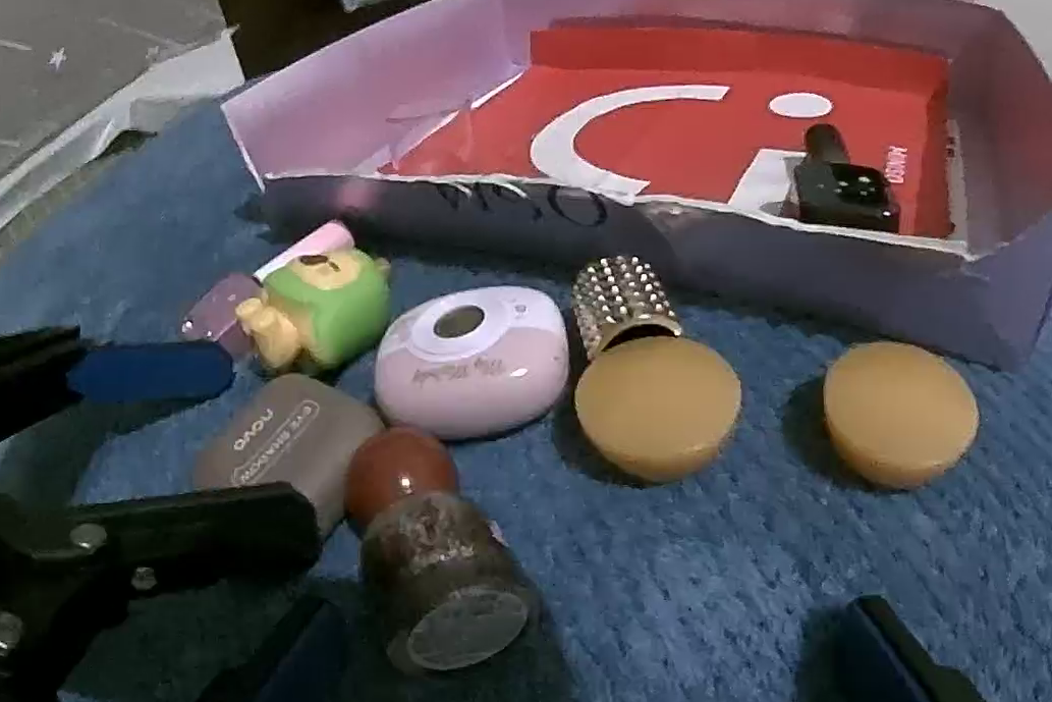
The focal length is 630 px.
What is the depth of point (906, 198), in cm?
21.0
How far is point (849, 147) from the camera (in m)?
0.241
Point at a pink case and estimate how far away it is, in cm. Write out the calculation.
Location: (475, 361)
Edge pixels: (375, 380), (568, 347)
Size in pixels = √((568 − 375)² + (380 − 347)²) = 196 px
True size ≈ 4.9 cm
Depth = focal length × true size ÷ size in pixels = 630 × 4.9 ÷ 196 = 15.8 cm
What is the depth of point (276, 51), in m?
0.816
